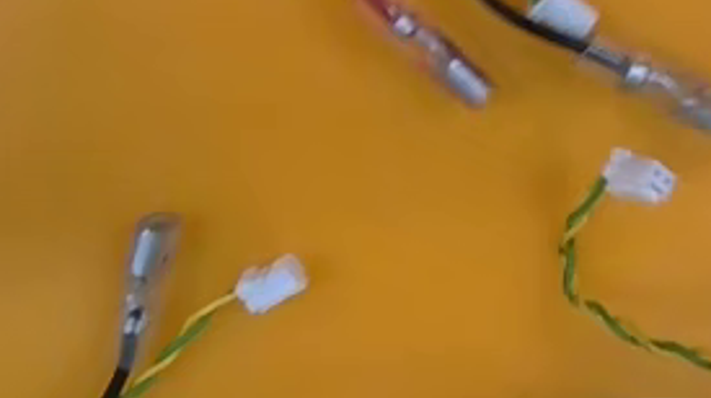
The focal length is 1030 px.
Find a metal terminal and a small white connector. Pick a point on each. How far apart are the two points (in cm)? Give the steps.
Metal terminal: pixel (433, 52), depth ~ 13.2 cm
Small white connector: pixel (629, 177), depth ~ 14.2 cm
Difference across the image ~ 3.2 cm
Depth difference = 14.2 - 13.2 = 1.0 cm
Total distance = sqrt(difference across the image**2 + depth difference**2) = sqrt(3.2**2 + 1.0**2) = 3.4 cm
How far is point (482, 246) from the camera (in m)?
0.145
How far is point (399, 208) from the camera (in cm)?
14.3
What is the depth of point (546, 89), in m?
0.140
